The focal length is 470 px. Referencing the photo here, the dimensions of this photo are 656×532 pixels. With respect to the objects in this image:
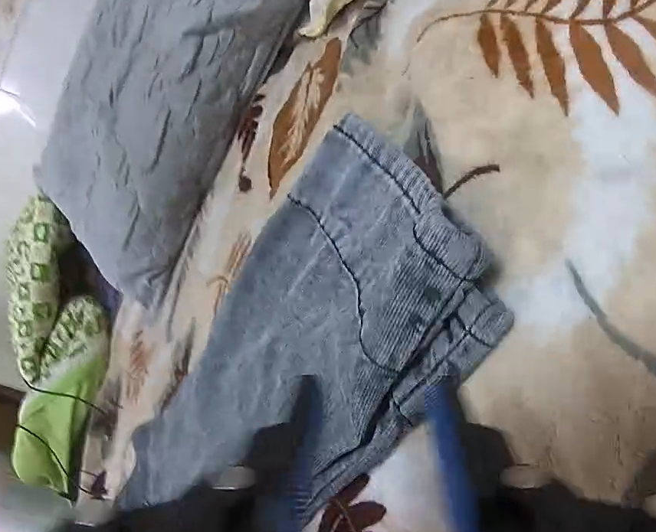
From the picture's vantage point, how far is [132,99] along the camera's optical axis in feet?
1.90

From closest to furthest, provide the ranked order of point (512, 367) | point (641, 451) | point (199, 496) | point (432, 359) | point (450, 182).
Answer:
1. point (199, 496)
2. point (641, 451)
3. point (512, 367)
4. point (432, 359)
5. point (450, 182)

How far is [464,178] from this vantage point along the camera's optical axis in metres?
0.22

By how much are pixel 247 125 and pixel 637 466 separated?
55.4 cm

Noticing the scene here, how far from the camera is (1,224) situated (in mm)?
1056

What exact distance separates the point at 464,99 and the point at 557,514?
0.708ft

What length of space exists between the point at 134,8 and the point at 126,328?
55.2 centimetres

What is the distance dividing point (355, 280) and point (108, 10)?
645mm

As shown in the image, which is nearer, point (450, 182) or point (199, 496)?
point (199, 496)

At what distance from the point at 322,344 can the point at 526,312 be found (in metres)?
0.12

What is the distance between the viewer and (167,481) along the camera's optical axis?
394mm

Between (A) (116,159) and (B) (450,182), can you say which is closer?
(B) (450,182)

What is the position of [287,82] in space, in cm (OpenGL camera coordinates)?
(-5.1, 21.4, -52.1)

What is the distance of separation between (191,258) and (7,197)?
0.79m

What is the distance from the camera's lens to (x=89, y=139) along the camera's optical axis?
662mm

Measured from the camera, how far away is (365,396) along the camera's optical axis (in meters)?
0.21

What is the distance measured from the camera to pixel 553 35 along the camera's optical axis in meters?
0.19

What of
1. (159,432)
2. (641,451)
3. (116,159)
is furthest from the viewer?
(116,159)

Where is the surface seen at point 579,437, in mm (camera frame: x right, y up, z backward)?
(85, -59, -137)

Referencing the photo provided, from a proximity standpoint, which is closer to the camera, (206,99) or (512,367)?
(512,367)

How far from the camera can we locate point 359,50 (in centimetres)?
35.4

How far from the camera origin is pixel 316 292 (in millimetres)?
274

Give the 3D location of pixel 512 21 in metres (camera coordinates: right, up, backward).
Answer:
(0.098, 0.134, -0.217)
